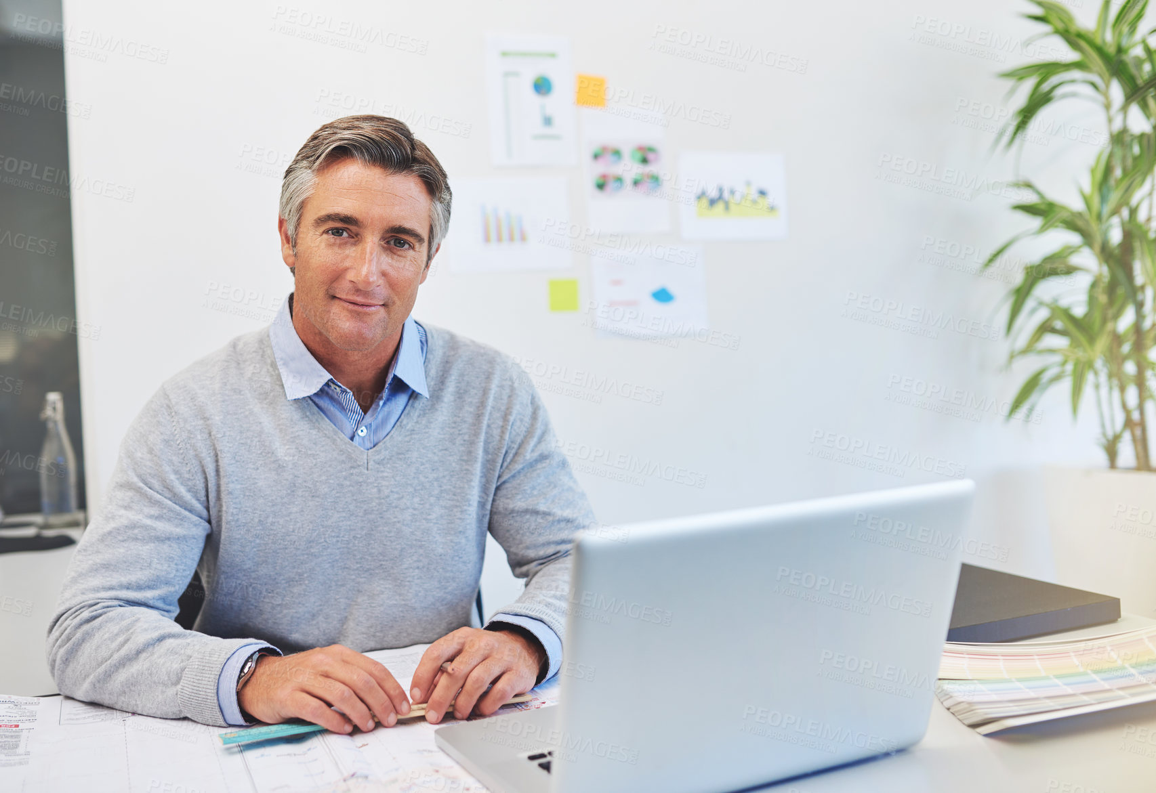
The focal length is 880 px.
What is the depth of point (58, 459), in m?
2.064
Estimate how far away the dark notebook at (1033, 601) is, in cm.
117.6
